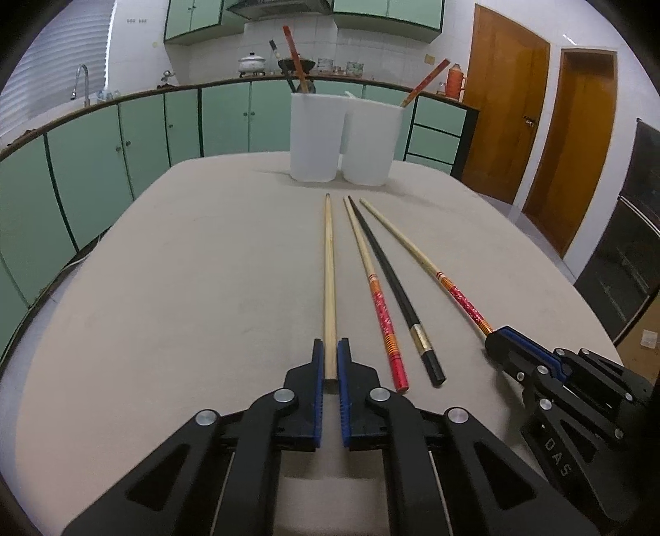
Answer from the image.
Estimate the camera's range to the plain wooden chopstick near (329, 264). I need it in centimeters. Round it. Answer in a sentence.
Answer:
The distance between the lens and the plain wooden chopstick near (329, 264) is 19 centimeters.
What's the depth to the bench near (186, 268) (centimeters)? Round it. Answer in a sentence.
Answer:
The bench near (186, 268) has a depth from the camera of 18 centimeters.
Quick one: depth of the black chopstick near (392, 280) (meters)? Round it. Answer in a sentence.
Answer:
The z-distance from the camera to the black chopstick near (392, 280) is 0.18 meters.
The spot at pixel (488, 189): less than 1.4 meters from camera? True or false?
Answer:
false
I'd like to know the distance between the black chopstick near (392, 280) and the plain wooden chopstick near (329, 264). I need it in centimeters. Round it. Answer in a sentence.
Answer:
The real-world distance between the black chopstick near (392, 280) and the plain wooden chopstick near (329, 264) is approximately 5 centimeters.
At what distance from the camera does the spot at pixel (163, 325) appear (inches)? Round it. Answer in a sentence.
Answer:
The distance from the camera to the spot at pixel (163, 325) is 5 inches.
